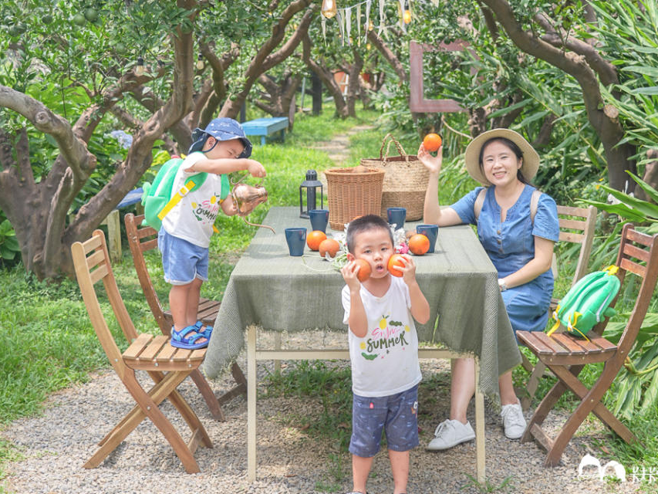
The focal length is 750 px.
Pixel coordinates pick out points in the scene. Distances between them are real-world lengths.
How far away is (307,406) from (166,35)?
2687 mm

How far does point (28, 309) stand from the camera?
18.4 ft

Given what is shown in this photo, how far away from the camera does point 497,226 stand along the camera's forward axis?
3854 millimetres

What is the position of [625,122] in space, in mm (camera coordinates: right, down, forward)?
(2414, -1013, 6062)

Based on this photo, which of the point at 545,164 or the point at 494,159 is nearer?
the point at 494,159

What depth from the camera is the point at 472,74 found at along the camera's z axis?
9030 mm

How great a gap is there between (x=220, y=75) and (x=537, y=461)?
4.31 metres

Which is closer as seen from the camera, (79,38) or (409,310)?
(409,310)

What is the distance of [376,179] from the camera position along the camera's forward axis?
3.82 metres

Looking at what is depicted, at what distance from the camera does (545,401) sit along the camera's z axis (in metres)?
3.62

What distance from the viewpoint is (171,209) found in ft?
11.6

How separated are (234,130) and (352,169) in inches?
27.4

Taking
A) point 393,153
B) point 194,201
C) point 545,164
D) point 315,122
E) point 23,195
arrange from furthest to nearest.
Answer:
point 315,122 → point 393,153 → point 545,164 → point 23,195 → point 194,201

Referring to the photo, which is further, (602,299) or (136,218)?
(136,218)

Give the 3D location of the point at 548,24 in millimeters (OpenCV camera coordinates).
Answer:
(1604, -1630, 5473)

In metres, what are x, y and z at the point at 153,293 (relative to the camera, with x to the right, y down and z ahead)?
(-0.90, 0.24, 3.87)

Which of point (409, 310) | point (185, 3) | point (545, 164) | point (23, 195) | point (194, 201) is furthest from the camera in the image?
point (545, 164)

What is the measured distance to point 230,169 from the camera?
338 cm

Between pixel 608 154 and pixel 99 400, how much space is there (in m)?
4.15

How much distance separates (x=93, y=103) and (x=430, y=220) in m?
3.42

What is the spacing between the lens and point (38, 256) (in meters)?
6.01

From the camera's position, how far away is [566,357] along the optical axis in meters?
3.29

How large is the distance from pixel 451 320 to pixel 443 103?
616 centimetres
